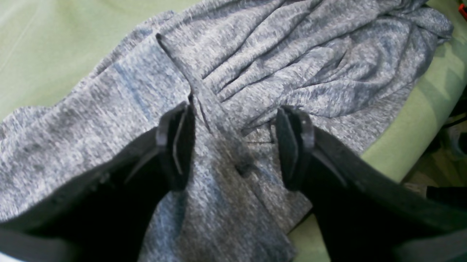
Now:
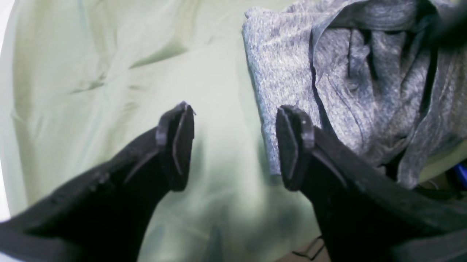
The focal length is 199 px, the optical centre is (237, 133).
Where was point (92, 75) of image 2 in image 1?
out of view
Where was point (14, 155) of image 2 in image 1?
out of view
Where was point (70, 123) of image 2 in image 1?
out of view
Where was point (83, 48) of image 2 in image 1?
out of view
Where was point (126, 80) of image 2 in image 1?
out of view
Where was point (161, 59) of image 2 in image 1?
out of view
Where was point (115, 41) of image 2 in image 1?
out of view
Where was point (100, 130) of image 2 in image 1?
out of view
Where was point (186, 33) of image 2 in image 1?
out of view
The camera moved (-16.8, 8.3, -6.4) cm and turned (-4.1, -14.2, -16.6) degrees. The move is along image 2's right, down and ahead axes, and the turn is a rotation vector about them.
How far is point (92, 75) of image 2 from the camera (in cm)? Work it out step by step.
In image 1: out of view, so can't triangulate
Depth by eye ≈ 23.5 cm
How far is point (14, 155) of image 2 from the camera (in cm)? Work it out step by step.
In image 1: out of view, so can't triangulate
Depth by eye ≈ 22.0 cm
